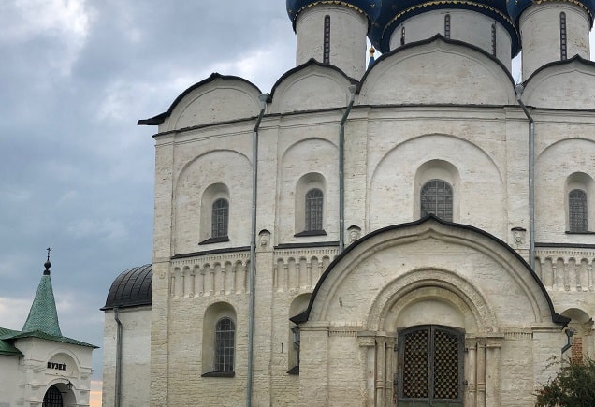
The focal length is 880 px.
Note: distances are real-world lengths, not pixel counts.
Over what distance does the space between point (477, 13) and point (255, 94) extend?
839cm

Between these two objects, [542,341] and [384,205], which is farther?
[384,205]

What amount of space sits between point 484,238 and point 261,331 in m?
6.06

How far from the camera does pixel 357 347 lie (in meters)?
16.9

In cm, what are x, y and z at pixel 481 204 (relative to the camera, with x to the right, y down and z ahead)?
(425, 2, 2018)

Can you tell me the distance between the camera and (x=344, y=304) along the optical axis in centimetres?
1722

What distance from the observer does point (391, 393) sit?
1687 centimetres

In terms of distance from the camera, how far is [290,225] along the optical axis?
21008 mm

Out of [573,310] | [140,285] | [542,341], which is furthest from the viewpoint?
[140,285]

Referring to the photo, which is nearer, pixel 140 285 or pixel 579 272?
pixel 579 272

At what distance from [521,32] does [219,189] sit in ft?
32.0

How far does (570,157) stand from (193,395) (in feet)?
34.8

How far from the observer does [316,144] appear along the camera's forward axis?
21.3 meters

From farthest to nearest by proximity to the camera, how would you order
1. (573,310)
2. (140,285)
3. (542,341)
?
1. (140,285)
2. (573,310)
3. (542,341)

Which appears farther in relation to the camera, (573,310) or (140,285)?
(140,285)

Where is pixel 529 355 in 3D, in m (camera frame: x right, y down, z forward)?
(4.37, 2.86, 16.44)

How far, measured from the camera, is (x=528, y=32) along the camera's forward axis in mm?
24301

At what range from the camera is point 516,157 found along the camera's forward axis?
20.3 metres

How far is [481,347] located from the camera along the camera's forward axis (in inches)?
657

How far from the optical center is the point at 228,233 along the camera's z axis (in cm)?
2164

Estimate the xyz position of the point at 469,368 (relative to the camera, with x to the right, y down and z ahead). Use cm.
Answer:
(329, 315, 1673)

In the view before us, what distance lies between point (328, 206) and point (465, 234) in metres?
4.46

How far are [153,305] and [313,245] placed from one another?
4.44m
